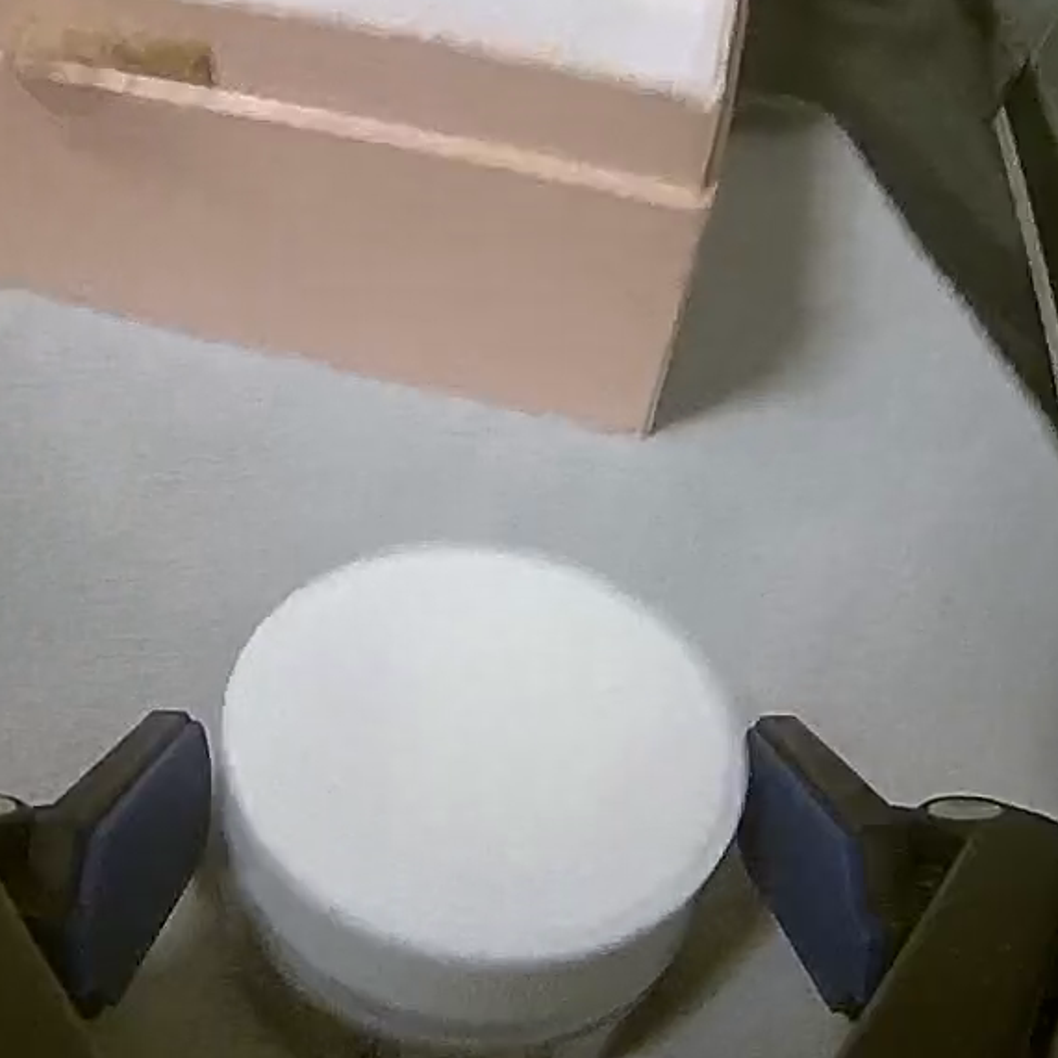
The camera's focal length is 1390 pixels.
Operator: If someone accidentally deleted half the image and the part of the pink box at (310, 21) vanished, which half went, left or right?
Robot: left
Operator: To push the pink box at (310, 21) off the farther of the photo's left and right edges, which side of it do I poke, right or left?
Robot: left
